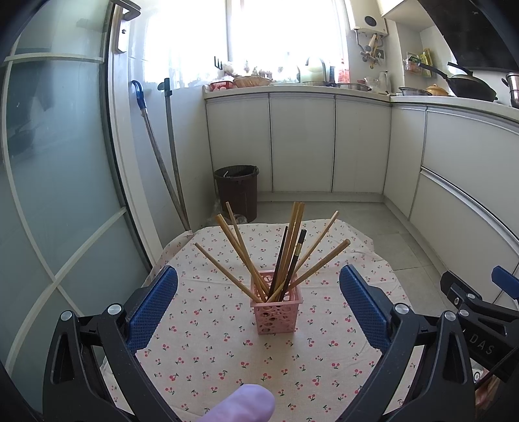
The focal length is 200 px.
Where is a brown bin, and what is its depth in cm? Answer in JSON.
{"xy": [236, 182], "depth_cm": 103.5}
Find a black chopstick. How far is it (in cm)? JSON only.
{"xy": [272, 287], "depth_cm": 31.4}
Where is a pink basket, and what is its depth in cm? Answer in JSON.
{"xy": [276, 317], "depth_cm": 28.8}
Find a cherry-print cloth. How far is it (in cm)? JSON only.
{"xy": [206, 348], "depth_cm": 28.9}
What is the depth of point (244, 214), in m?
1.133
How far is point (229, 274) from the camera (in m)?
0.253
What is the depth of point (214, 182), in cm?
133.1
